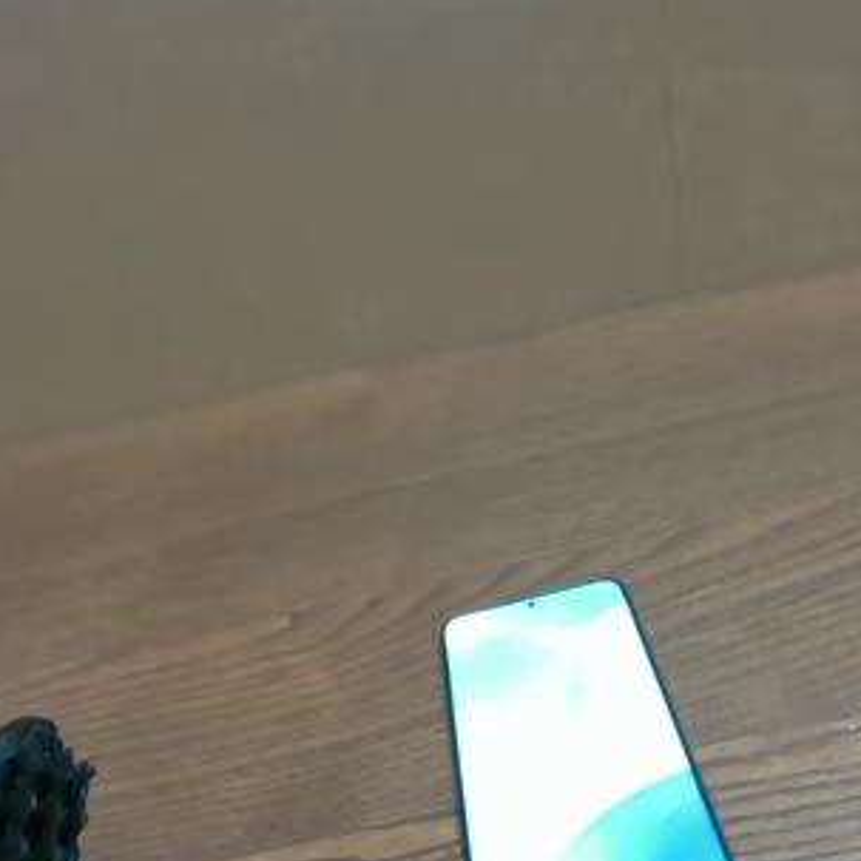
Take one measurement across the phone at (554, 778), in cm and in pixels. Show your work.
True size ≈ 7.4 cm
Opposite edges: (460, 791), (691, 761)
Apparent size = √((691 - 460)² + (791 - 761)²) = 233 px
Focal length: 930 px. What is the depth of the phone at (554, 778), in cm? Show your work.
Distance from the camera = focal length · true size / apparent size = 930 · 7.4 / 233 = 29.5 cm
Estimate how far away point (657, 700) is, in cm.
31.1
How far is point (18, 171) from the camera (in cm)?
54.5
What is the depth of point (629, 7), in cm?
54.4
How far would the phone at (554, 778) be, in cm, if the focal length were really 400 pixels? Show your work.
Distance from the camera = focal length · true size / apparent size = 400 · 7.4 / 233 = 12.7 cm
